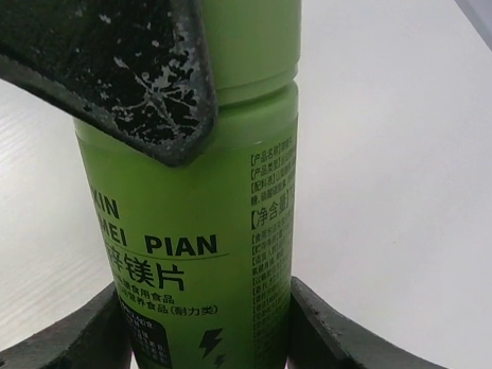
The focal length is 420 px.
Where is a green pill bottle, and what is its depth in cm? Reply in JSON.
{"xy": [197, 234], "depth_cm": 8.5}
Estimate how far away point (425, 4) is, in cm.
43.5
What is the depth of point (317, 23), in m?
0.404
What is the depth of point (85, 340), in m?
0.088
